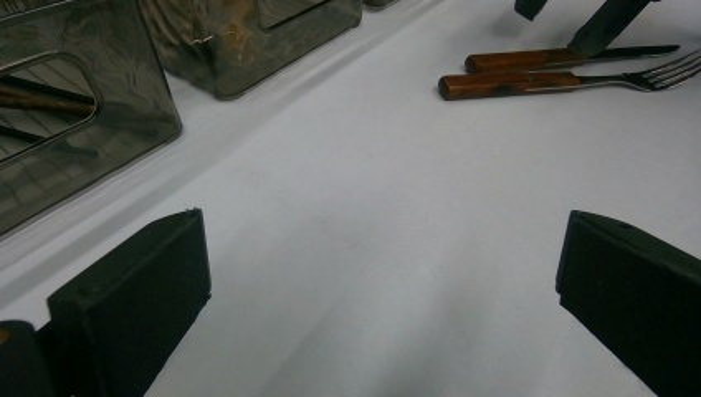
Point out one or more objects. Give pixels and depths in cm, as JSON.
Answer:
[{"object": "knife", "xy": [536, 57], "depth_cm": 25.7}, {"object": "fork", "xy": [529, 81], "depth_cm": 23.6}]

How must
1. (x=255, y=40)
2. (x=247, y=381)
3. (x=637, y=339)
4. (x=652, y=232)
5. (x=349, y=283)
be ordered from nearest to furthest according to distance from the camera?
(x=637, y=339)
(x=247, y=381)
(x=349, y=283)
(x=652, y=232)
(x=255, y=40)

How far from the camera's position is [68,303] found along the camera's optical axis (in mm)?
52

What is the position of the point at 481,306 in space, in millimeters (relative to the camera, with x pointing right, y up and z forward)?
(52, -43, 142)

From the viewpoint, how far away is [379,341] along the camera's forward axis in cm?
13.2

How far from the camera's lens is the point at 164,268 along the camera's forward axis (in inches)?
2.71

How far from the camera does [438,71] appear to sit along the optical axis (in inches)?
10.07

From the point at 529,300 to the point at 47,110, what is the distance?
0.263 meters

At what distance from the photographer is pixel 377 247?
0.518 ft

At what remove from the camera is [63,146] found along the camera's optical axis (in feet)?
0.498

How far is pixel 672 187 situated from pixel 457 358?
0.161m

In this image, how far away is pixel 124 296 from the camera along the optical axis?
5.9cm

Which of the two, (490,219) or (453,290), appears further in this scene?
(490,219)

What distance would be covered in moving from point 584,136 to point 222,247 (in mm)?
215

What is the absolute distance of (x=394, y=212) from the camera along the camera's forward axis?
17.1 cm

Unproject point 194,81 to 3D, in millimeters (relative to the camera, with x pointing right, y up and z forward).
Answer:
(-98, 73, 224)

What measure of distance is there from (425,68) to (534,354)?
19.7 centimetres

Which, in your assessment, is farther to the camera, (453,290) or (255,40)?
(255,40)
